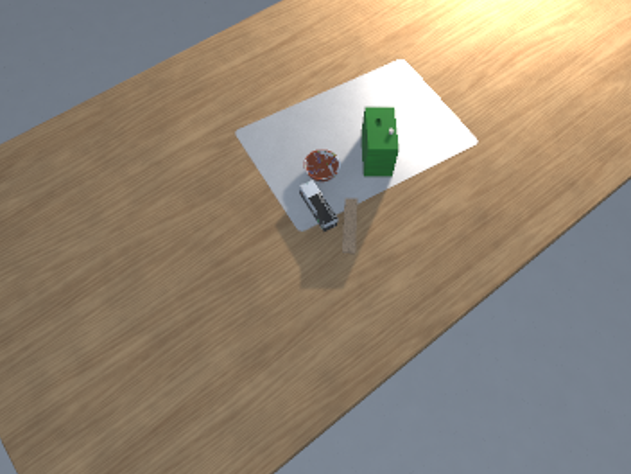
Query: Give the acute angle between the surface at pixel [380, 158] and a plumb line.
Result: 1°
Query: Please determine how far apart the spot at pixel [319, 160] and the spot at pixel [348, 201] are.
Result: 98 mm
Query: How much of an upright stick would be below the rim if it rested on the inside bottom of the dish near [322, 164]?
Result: 20 mm
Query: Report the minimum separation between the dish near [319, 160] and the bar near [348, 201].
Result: 40 mm
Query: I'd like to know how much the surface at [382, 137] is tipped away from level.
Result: 2°
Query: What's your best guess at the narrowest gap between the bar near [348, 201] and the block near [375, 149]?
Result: 49 mm
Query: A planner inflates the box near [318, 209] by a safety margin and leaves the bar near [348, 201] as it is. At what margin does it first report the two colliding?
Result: 11 mm
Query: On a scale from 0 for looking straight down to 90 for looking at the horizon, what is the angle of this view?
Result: 29°
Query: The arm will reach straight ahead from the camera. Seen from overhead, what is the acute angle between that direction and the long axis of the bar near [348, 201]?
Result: 2°
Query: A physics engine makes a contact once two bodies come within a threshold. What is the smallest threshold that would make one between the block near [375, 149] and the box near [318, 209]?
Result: 91 mm
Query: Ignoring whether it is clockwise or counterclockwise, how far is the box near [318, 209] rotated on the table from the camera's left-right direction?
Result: 61°
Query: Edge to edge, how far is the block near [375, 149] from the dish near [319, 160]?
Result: 42 mm
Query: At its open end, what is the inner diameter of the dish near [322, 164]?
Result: 58 mm
